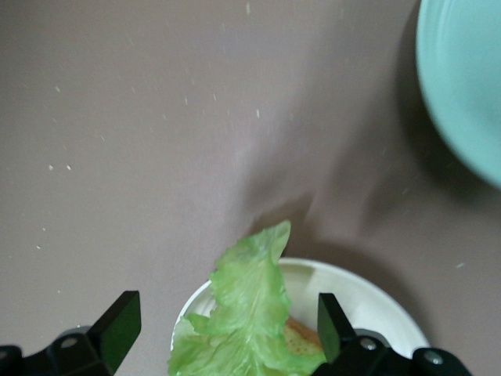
[INFO] lateral correction for the mint plate near (x=466, y=79): Right
[INFO] lateral gap from the jaws to the lettuce near (x=246, y=321): Right 7 mm
[INFO] forward reach from fingertips to the lettuce near (x=246, y=321): 41 mm
